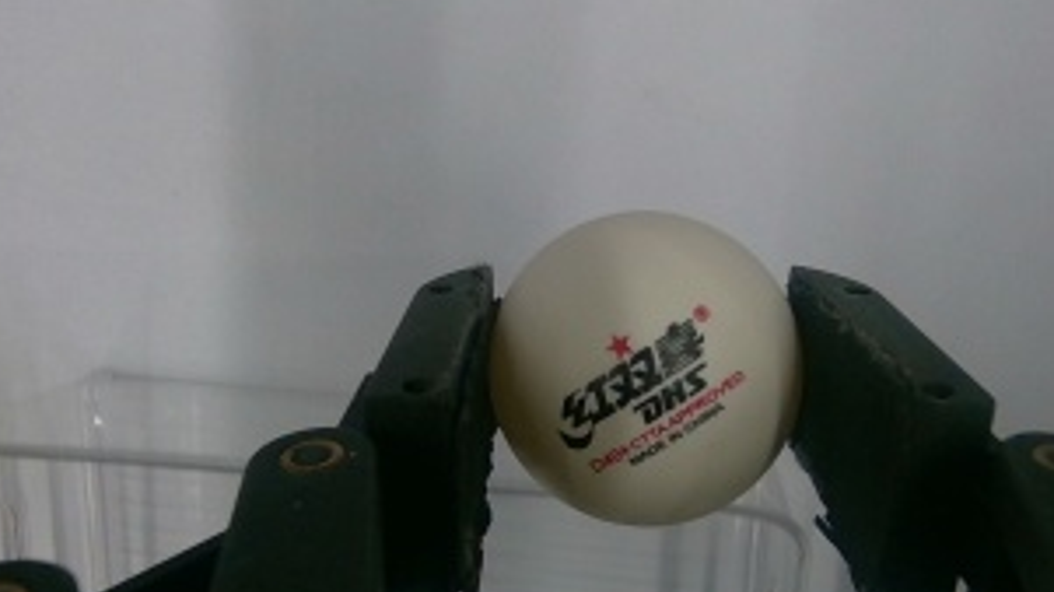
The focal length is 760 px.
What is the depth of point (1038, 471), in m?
0.065
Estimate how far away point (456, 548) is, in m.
0.074
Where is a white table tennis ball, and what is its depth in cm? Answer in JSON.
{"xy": [642, 334], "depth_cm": 8.3}
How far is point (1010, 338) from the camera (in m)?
0.239
